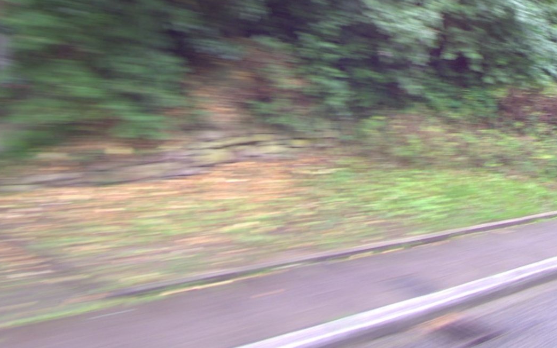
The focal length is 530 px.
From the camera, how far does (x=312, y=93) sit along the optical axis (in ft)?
27.1

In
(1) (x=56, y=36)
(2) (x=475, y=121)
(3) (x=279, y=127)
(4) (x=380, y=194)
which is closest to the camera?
(1) (x=56, y=36)

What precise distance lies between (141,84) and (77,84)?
26.9 inches

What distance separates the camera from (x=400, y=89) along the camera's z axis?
928cm

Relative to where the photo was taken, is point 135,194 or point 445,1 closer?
point 135,194

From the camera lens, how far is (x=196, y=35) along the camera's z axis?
7.02 meters

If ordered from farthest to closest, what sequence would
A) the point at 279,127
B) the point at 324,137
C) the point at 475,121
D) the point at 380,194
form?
the point at 475,121 > the point at 324,137 > the point at 279,127 > the point at 380,194

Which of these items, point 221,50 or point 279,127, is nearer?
point 221,50

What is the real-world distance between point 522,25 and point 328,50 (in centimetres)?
412

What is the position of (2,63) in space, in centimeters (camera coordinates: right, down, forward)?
(-359, -140, 721)

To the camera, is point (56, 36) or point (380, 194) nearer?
point (56, 36)

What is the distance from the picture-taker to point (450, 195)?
6996 mm

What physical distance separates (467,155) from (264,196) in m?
3.91

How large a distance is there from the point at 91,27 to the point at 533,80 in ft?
26.3

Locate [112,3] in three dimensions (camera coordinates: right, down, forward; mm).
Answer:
(-1878, -1865, 6071)

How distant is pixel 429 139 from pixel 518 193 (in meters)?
1.62

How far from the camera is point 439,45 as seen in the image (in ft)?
33.1

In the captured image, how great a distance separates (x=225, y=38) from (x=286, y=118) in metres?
1.66

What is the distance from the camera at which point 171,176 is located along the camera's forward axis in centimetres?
689

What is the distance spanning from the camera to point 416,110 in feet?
29.4

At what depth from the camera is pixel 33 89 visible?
651 centimetres

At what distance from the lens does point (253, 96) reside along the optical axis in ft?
24.7

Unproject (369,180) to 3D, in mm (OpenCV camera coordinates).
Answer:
(1297, 95, 7445)
